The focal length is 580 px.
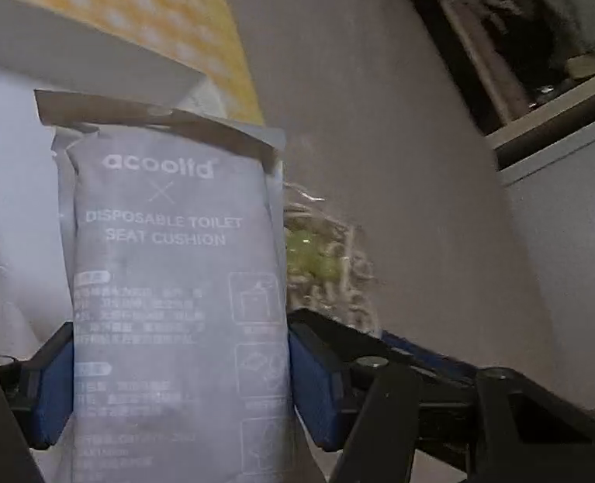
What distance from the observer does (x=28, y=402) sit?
0.091 metres

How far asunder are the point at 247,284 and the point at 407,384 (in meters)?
0.049

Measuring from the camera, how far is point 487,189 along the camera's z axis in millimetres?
1178

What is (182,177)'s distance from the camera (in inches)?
5.28

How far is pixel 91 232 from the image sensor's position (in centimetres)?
12.1

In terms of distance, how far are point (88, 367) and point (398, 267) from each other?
55.2 cm

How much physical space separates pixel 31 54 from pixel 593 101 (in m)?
1.274

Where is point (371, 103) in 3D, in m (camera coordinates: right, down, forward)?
(0.110, -0.194, 0.812)

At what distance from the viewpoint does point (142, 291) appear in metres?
0.121

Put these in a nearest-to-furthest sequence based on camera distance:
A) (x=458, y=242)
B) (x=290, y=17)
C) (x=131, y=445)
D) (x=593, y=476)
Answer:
(x=593, y=476) < (x=131, y=445) < (x=290, y=17) < (x=458, y=242)

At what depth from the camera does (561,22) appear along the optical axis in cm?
124.1

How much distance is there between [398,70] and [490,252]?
364 millimetres

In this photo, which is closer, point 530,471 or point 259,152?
point 530,471

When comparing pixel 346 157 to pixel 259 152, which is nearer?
pixel 259 152

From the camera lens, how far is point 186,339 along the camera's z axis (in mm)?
121

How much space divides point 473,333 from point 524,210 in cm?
65.8

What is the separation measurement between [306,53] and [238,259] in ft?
2.006

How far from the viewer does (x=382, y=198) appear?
2.259 ft

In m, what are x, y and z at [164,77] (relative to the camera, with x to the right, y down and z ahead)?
(-0.083, -0.104, 0.352)

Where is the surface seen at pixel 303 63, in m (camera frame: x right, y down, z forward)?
(0.012, -0.213, 0.678)

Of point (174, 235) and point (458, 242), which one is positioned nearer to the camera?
point (174, 235)

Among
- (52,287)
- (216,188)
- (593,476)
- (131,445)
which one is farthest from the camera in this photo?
(52,287)

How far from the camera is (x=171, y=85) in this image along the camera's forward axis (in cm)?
36.2
